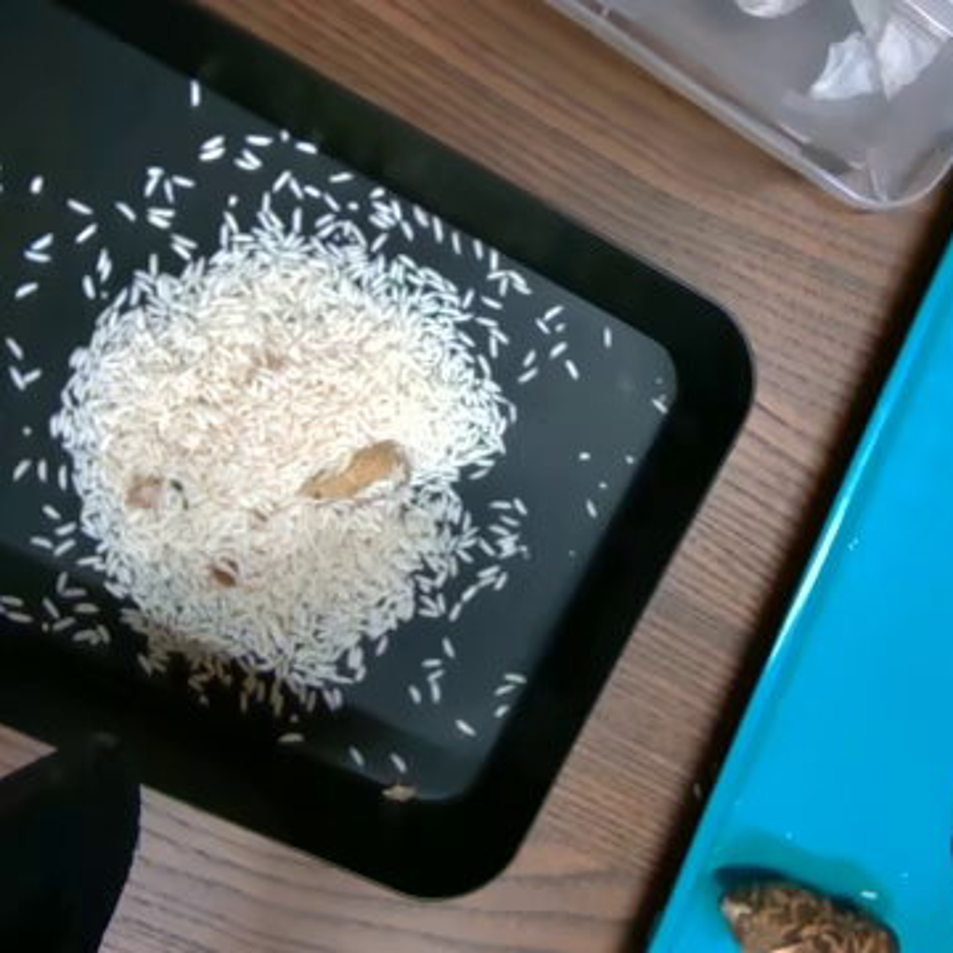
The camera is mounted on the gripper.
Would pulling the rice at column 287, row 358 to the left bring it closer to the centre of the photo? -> no
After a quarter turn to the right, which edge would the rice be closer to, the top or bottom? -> top
